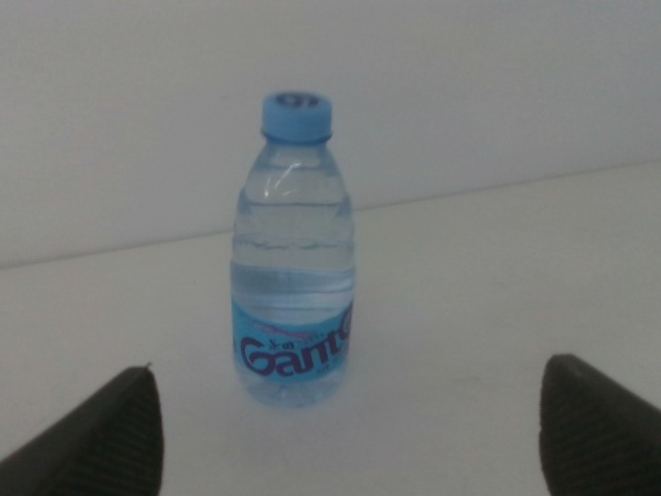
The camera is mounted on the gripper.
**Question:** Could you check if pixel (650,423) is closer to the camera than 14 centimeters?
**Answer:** Yes

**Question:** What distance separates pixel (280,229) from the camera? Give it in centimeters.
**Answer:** 28.7 centimeters

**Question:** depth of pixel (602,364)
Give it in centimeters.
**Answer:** 38.4 centimeters

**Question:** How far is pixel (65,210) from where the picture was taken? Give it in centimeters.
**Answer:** 44.8 centimeters

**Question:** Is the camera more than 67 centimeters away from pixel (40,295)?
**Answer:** No

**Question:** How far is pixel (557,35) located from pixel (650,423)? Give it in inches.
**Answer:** 20.8 inches

